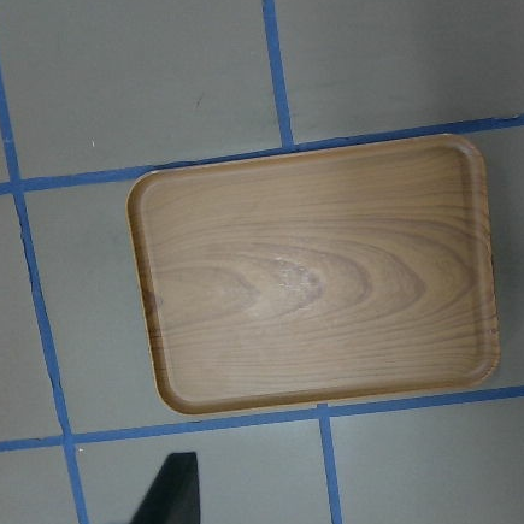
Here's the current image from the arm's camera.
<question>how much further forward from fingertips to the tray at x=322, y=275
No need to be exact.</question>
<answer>I'd say 33 centimetres.</answer>
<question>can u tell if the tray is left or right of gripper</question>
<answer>For the tray, it's left.</answer>
